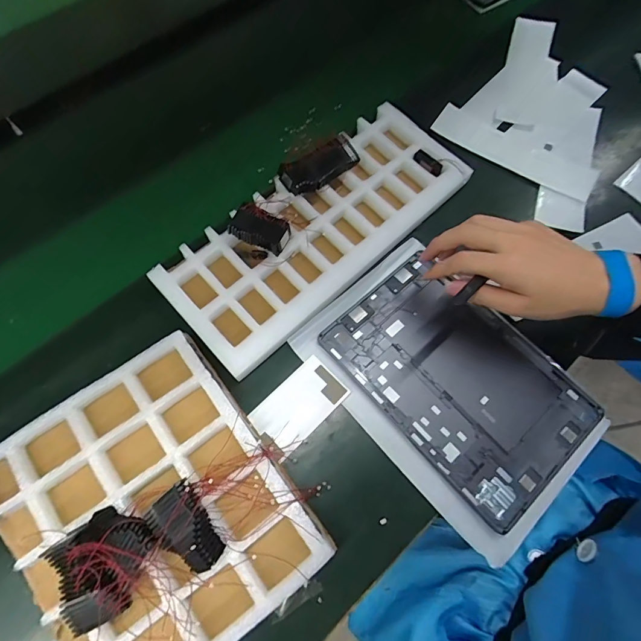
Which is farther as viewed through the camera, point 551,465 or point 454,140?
point 454,140

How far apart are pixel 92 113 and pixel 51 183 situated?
0.135m

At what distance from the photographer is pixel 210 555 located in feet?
1.044

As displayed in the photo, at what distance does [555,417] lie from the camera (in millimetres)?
402

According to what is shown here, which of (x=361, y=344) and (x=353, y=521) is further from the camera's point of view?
(x=361, y=344)

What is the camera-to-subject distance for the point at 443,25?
58.5cm

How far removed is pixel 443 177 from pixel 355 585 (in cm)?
44.3

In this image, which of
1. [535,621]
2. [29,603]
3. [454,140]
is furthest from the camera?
[454,140]

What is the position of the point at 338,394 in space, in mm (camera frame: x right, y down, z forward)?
(19, 76, 407)

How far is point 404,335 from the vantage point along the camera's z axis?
43.2 centimetres

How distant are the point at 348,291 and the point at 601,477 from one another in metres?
0.353

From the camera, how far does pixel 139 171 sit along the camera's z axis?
60.0cm

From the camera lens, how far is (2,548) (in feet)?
1.164

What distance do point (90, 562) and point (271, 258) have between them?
12.12 inches

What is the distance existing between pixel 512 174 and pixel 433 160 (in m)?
0.114

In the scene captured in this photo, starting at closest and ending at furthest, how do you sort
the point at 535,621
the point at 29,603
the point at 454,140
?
the point at 535,621, the point at 29,603, the point at 454,140

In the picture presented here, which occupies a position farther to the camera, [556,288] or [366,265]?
[366,265]

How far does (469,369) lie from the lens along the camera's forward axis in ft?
1.383

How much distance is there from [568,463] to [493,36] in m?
0.576

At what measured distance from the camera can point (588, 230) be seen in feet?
1.603

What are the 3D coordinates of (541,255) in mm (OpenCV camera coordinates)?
(185, -55, 333)

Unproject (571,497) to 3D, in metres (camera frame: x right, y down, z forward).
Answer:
(0.278, 0.195, 0.439)

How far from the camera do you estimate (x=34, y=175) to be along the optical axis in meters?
0.599
